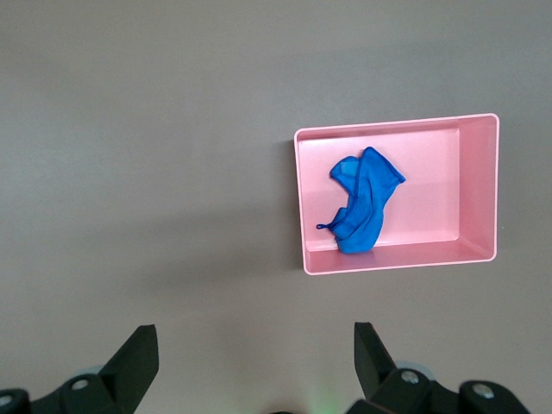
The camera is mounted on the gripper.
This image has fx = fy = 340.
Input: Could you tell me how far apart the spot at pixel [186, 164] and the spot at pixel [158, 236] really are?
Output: 15.5cm
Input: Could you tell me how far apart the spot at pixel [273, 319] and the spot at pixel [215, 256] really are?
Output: 17.6cm
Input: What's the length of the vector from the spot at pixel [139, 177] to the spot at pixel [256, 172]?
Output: 22.5cm
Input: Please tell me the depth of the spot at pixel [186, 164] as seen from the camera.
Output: 62.9cm
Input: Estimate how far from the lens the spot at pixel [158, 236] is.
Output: 65.5cm
